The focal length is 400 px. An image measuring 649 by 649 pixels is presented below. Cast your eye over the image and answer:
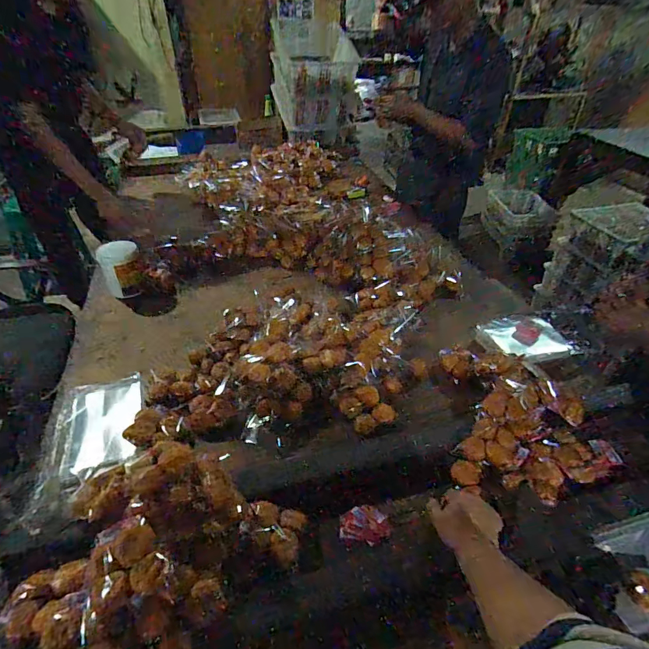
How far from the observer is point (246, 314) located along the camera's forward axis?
1.027 m

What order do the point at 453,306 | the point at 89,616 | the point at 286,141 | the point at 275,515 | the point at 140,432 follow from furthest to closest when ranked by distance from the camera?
the point at 286,141
the point at 453,306
the point at 140,432
the point at 275,515
the point at 89,616

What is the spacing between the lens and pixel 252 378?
0.850 metres

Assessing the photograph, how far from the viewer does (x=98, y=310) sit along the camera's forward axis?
109.8 cm

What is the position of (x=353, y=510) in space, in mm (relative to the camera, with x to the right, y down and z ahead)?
(50, 315, 682)

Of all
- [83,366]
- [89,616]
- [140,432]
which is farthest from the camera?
[83,366]

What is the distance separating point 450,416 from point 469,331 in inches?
13.04

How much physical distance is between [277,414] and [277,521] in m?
0.223

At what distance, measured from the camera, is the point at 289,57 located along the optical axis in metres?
2.103

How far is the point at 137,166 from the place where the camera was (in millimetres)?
1848

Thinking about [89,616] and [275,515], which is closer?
[89,616]

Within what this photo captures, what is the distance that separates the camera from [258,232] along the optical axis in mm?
1382

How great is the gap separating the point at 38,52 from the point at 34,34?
74 mm

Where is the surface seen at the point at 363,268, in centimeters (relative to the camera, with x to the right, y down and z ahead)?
(12.0, -16.9, 122.7)

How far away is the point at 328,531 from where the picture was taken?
2.142 feet

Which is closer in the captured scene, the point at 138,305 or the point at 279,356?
the point at 279,356

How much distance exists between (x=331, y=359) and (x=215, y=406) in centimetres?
26.6

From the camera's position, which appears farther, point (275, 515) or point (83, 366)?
point (83, 366)

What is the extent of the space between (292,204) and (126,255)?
680mm

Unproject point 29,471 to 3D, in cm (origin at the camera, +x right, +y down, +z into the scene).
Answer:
(-49.3, 24.5, 67.4)

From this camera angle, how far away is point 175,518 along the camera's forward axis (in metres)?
0.559

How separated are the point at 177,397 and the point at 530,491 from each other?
672 millimetres

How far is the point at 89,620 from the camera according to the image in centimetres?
47.8
